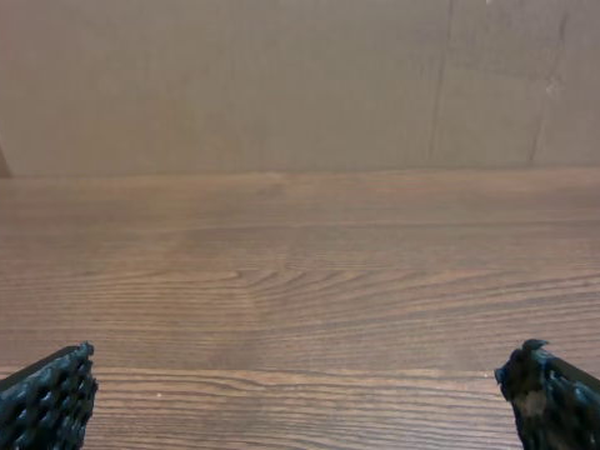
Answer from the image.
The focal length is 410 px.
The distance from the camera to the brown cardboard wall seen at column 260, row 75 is 0.563 metres.
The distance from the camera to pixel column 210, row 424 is 0.263 metres.
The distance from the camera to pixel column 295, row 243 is 0.448 metres.
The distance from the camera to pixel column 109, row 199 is 0.562 metres.
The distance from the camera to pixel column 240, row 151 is 0.616 metres.
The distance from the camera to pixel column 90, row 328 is 0.341 metres.
